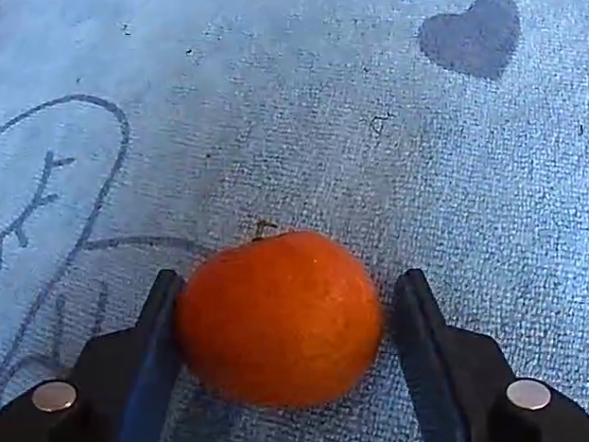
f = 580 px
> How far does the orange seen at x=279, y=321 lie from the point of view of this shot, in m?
0.095 m.
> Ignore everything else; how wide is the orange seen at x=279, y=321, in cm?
3.7 cm.
